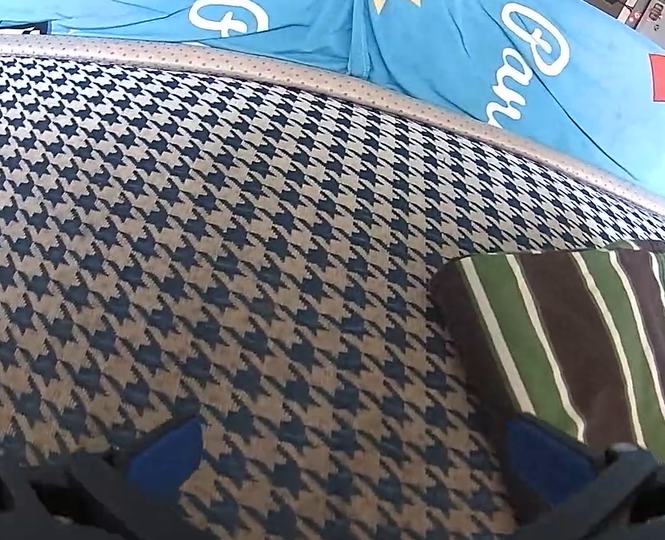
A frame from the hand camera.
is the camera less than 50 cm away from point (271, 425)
Yes.
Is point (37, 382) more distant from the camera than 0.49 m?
No.
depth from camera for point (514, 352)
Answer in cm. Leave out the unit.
23.6
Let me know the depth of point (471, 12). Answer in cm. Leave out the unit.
40.6
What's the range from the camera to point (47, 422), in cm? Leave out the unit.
18.3
